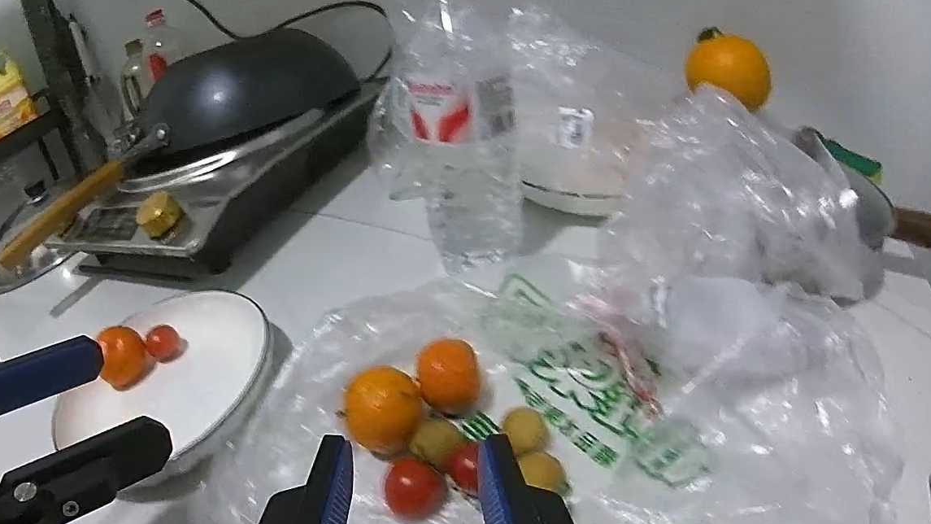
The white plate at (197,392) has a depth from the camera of 0.324 m.
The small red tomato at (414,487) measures 0.028 m across.
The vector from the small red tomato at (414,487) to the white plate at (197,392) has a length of 0.183 m.
